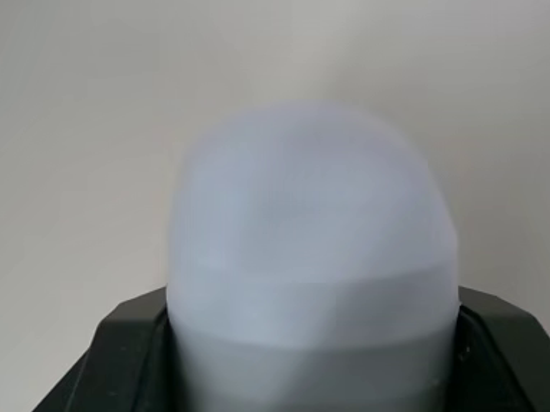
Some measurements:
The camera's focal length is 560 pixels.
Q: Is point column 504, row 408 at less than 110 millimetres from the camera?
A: Yep
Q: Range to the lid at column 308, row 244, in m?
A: 0.070
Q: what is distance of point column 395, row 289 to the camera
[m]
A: 0.069
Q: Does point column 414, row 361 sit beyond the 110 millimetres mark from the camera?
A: Nope
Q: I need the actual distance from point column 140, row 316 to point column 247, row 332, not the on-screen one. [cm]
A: 1.6
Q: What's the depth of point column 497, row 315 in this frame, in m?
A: 0.074
